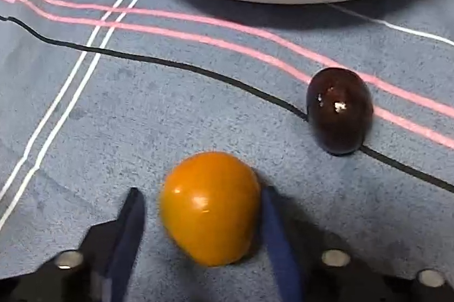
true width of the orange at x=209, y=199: 3.6cm.
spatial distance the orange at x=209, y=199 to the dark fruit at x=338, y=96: 6.1cm.
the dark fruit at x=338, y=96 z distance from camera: 11.9cm.
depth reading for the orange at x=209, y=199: 10.7cm.
